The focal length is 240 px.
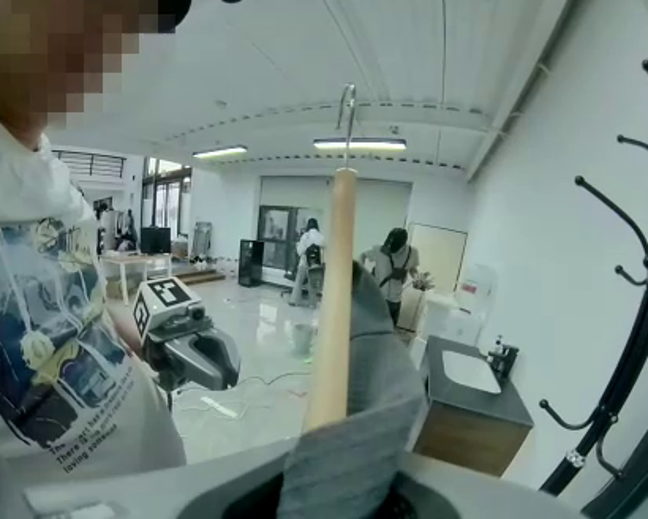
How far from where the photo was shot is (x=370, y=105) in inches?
105.14

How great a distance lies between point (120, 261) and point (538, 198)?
4.642 metres

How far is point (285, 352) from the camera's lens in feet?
7.997

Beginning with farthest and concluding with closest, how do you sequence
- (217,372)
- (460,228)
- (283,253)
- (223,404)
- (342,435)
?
(283,253), (460,228), (223,404), (217,372), (342,435)

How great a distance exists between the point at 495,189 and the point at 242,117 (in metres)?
3.435

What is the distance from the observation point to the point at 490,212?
8.125 ft

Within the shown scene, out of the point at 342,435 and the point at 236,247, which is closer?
the point at 342,435

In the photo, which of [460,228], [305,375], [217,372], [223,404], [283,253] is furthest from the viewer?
[283,253]

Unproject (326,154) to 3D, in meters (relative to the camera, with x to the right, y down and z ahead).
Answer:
(0.040, -2.022, 4.571)

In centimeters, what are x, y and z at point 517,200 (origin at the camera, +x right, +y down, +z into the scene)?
(159.3, -57.2, 170.1)

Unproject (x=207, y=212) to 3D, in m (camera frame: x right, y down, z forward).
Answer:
(-2.834, -1.225, 5.679)

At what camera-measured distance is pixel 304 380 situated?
1.960m

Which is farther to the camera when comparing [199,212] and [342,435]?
[199,212]

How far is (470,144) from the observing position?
2.951 m

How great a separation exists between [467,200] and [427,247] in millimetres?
1100

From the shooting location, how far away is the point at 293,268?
16.523 feet

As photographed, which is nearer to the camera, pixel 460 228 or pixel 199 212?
pixel 460 228

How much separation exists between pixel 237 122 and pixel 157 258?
98.34 inches

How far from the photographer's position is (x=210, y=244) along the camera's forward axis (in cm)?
563.0

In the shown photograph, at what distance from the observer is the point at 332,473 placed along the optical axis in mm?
49

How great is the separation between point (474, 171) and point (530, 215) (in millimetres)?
2444

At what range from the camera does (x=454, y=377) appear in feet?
3.171

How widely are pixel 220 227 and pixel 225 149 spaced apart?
2.288 metres
